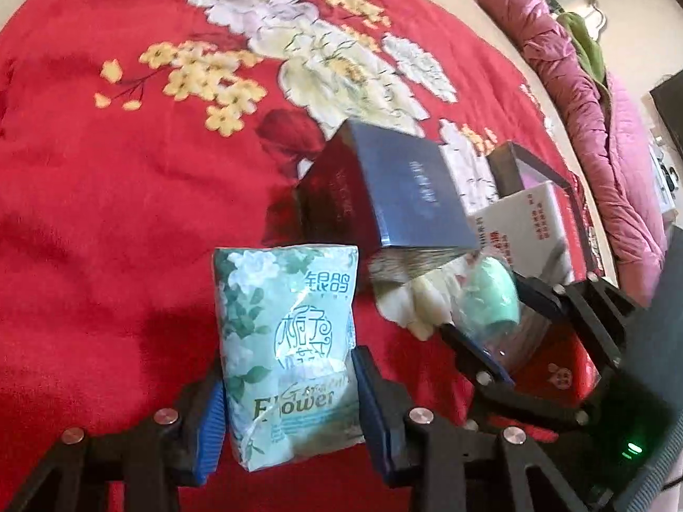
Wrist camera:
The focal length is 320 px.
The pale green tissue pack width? 4.2 centimeters
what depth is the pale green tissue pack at 9.8 centimeters
